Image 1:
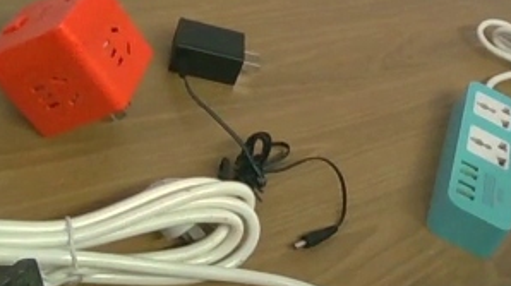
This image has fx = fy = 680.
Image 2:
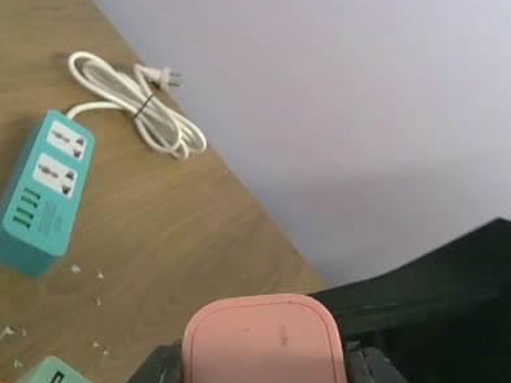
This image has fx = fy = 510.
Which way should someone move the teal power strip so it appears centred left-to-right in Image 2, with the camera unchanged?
right

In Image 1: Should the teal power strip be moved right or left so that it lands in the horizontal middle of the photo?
left

